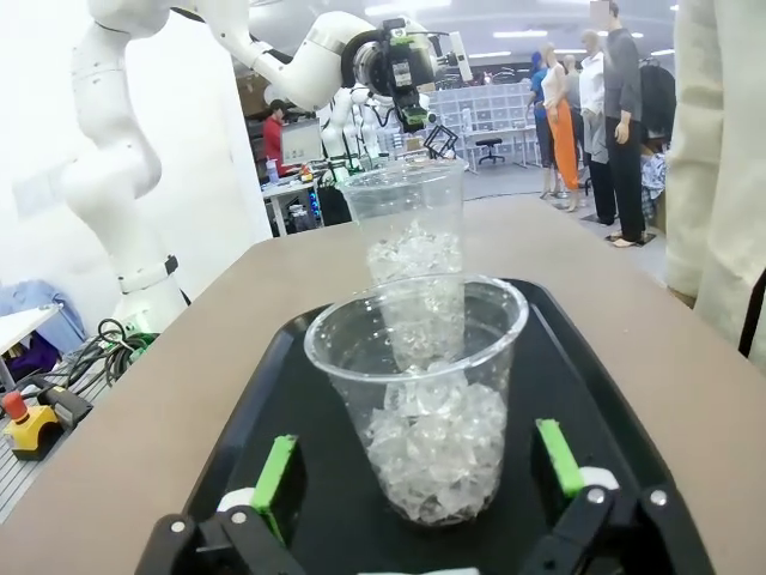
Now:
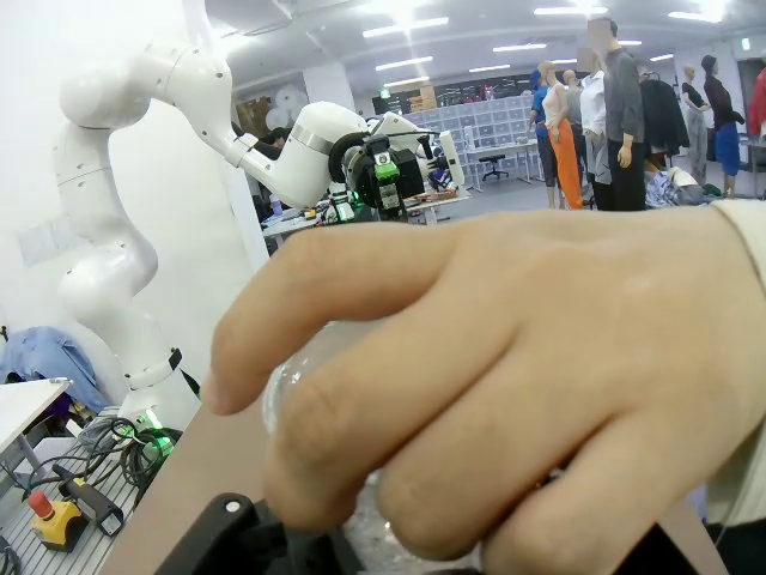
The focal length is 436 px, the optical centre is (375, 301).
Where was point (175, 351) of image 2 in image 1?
[171, 258]
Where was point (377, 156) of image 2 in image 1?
[393, 30]
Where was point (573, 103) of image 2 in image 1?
[572, 87]
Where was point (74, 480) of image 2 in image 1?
[54, 388]
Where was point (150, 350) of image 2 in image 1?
[146, 253]
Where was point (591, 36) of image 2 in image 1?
[593, 17]
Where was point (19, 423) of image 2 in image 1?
[3, 344]
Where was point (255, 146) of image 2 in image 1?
[269, 51]
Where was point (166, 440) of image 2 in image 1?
hidden
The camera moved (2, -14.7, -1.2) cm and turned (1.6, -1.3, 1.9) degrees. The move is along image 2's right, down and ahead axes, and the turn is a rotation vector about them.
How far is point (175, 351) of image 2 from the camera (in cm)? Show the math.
Match in image 1: (171, 258)
Lens distortion: too large to triangulate
Depth ≈ 80.3 cm
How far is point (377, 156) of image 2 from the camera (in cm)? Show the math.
Match in image 1: (393, 30)
Lens distortion: too large to triangulate
Depth ≈ 48.4 cm
